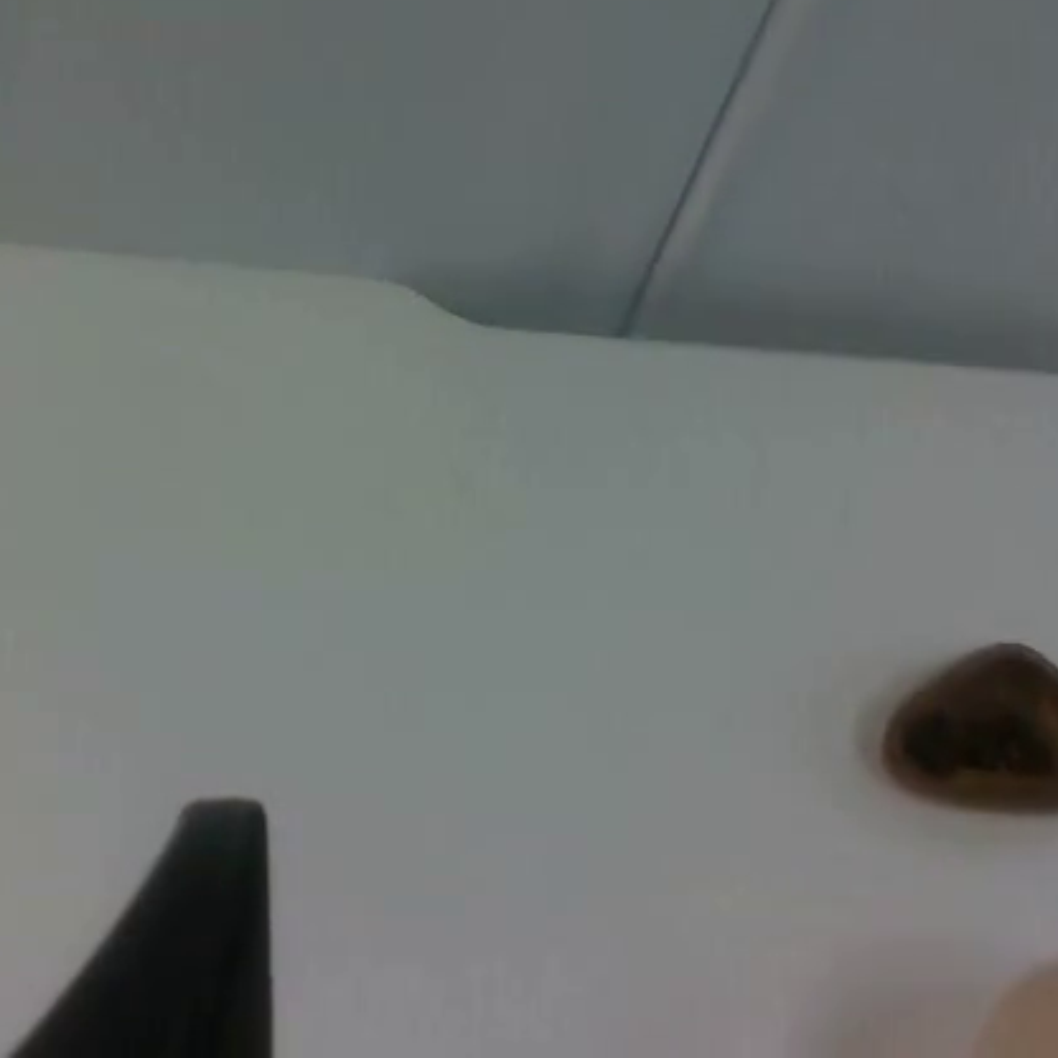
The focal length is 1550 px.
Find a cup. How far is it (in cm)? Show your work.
Location: (995, 728)
Endpoints: (998, 644), (998, 812)
Apparent size = 812 - 644 = 168 px
Physical size ≈ 7.1 cm
Distance from the camera = focal length * physical size / apparent size = 1550 * 7.1 / 168 = 65.5 cm
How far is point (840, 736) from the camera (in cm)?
63.6
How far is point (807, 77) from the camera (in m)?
0.700
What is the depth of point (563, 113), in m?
0.700
